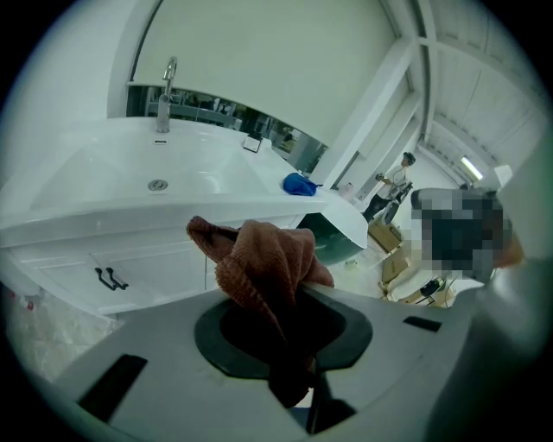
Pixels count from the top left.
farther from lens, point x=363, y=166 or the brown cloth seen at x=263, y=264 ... point x=363, y=166
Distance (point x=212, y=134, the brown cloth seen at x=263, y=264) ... 592 millimeters
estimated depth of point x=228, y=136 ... 491 millimeters
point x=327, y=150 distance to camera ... 1139 millimeters
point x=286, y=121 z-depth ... 718 millimeters
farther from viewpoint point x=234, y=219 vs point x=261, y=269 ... point x=234, y=219
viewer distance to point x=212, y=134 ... 450 millimeters
